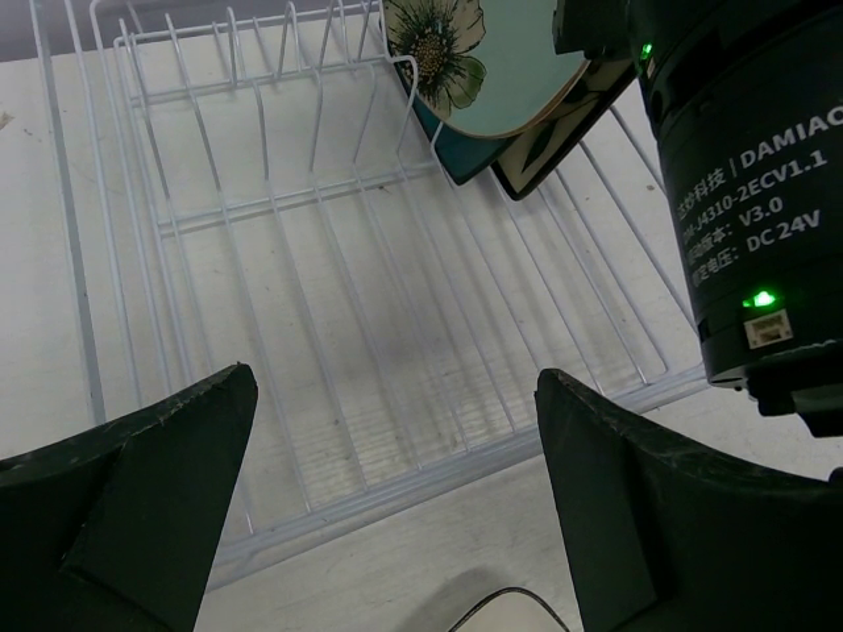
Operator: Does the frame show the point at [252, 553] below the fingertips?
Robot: Yes.
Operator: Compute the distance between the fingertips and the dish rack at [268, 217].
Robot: Straight-line range from the fingertips to the dish rack at [268, 217]: 9.0in.
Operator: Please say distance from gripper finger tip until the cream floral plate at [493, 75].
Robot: From the end effector fingertips to the cream floral plate at [493, 75] it is 8.4in.
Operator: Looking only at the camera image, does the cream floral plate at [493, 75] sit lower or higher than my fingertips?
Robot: In the camera image, the cream floral plate at [493, 75] appears higher than the fingertips.
